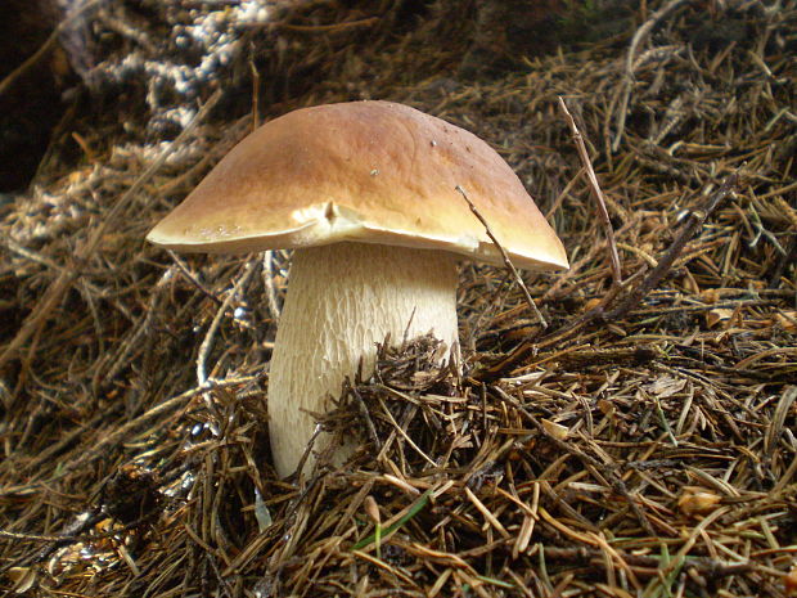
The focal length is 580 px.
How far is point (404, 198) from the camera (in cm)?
15.0
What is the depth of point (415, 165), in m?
0.16
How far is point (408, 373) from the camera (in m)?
0.17
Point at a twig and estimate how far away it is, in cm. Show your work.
Location: (595, 194)
Endpoints: (559, 95), (621, 283)
Size in pixels = √((621 - 559)² + (283 - 95)²) = 198 px
True size ≈ 5.9 cm
Distance from the camera = focal length × true size / size in pixels = 580 × 5.9 / 198 = 17.3 cm
